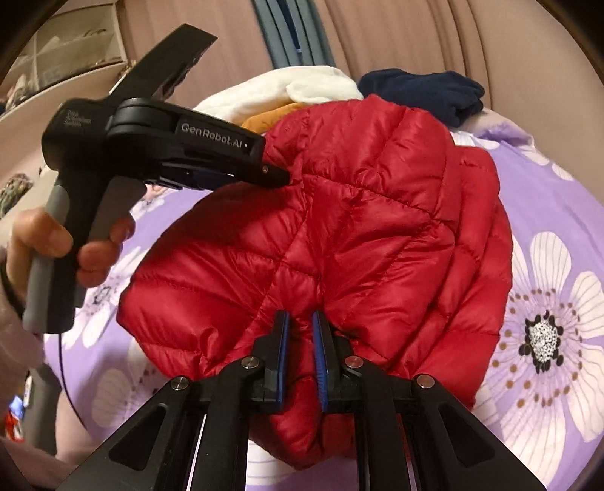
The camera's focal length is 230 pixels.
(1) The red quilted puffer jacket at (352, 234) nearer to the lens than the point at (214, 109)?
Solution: Yes
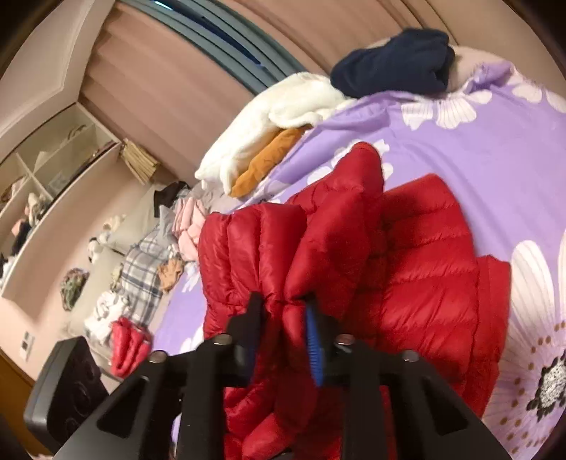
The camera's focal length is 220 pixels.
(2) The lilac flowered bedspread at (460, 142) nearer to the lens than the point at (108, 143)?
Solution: Yes
